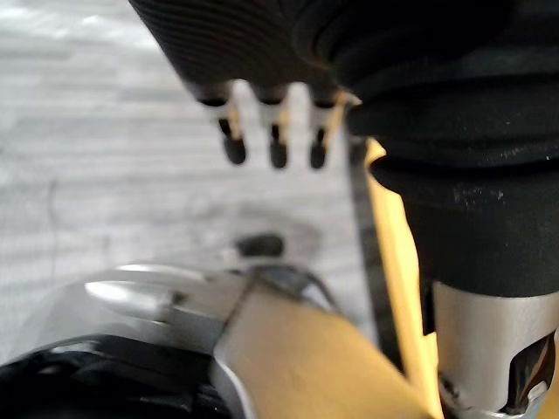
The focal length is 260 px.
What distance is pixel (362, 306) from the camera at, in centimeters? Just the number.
61.8
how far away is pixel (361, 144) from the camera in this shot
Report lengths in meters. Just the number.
0.703
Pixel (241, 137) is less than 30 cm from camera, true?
yes
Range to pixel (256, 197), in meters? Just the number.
0.590
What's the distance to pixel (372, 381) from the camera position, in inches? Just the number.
6.3
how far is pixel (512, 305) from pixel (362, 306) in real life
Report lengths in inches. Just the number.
23.7
